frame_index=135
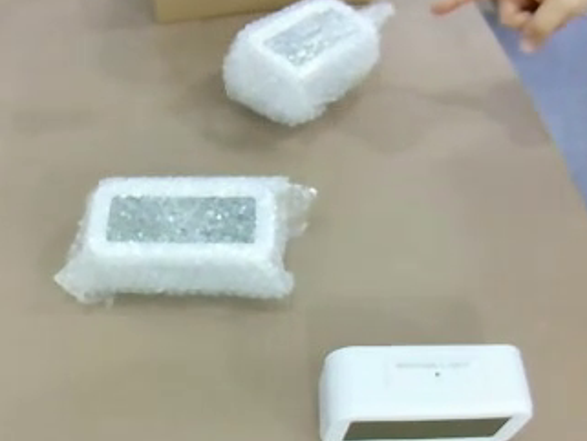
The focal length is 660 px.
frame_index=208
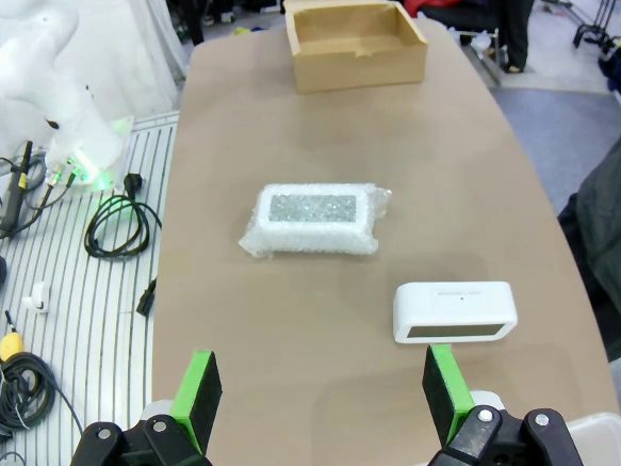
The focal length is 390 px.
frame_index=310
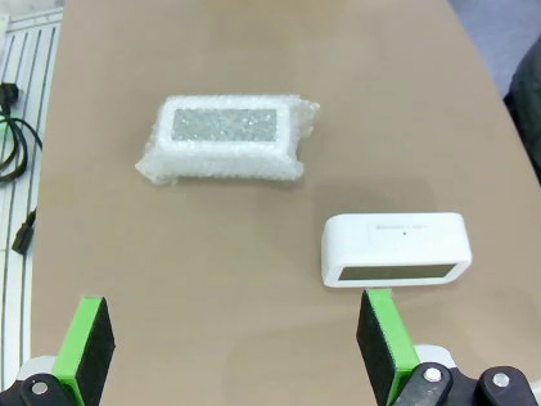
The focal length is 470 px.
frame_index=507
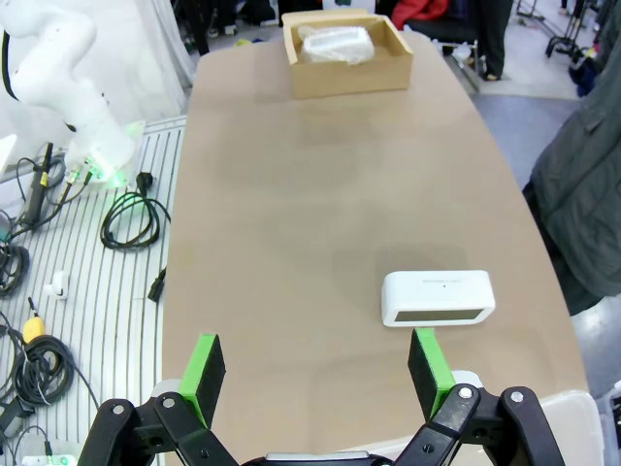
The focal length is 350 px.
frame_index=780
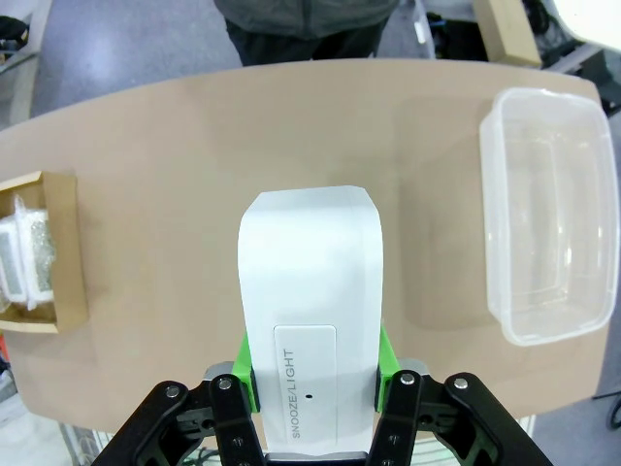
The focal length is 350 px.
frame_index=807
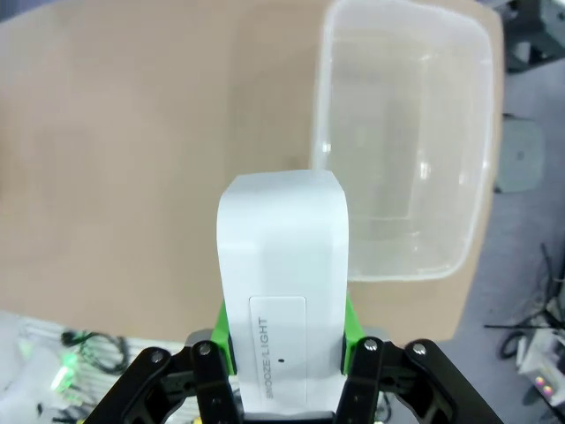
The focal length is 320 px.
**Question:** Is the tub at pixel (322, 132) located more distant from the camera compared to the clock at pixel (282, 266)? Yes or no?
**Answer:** Yes.

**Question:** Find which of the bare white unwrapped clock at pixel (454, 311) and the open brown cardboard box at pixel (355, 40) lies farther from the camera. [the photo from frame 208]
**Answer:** The open brown cardboard box.

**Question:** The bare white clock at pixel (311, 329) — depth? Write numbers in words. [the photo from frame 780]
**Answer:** Eleven centimetres.

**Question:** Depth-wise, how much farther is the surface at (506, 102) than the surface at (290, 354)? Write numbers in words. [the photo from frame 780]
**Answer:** Twenty-six centimetres.

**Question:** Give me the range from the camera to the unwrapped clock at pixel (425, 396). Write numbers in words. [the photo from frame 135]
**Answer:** Forty centimetres.

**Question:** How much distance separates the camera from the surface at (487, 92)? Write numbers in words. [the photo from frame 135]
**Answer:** Sixty-six centimetres.

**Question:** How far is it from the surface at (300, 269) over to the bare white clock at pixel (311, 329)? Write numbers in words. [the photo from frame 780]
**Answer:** Two centimetres.

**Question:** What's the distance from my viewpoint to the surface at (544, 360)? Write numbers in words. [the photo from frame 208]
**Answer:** Forty-one centimetres.

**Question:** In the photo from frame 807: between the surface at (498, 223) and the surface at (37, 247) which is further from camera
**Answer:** The surface at (498, 223).

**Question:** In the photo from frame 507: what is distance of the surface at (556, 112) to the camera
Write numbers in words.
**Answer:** Two hundred one centimetres.

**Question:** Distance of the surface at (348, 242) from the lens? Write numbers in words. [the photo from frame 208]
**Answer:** Forty-seven centimetres.

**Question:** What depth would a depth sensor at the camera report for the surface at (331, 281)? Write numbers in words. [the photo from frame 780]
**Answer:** Ten centimetres.

